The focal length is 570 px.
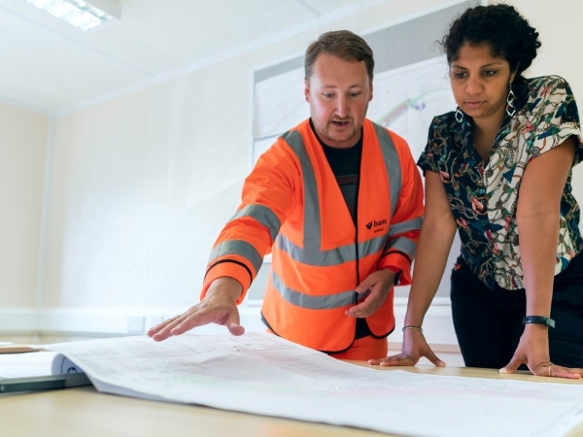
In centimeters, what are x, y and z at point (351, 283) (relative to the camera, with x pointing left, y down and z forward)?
(-15, 16, 140)

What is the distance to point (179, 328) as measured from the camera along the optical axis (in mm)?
806

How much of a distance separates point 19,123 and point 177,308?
5.85 ft

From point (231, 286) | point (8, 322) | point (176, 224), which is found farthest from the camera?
point (8, 322)

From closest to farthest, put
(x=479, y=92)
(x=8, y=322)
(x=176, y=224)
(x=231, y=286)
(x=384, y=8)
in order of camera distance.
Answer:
(x=231, y=286), (x=479, y=92), (x=384, y=8), (x=176, y=224), (x=8, y=322)

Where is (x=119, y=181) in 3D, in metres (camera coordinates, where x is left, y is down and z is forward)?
(1.01, -0.22, 3.41)

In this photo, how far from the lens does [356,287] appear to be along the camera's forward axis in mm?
1387

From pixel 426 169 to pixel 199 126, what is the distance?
188 cm

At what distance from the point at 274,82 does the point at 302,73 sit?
18 centimetres

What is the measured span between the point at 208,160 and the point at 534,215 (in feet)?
6.90

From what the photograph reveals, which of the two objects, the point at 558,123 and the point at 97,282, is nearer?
the point at 558,123

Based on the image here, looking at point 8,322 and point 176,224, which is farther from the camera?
point 8,322

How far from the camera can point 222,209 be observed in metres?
2.84

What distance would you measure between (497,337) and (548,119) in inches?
19.4

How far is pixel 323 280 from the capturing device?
1386 millimetres

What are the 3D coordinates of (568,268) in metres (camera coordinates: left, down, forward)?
(-0.59, 0.11, 1.17)

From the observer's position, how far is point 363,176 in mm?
1428

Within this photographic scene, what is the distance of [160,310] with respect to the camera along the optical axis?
9.88 feet

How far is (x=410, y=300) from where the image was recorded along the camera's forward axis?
131 centimetres

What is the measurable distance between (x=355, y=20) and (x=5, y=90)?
2315 millimetres

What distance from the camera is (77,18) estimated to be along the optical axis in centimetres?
268

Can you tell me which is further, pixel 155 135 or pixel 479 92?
pixel 155 135

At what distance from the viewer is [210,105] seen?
301 centimetres
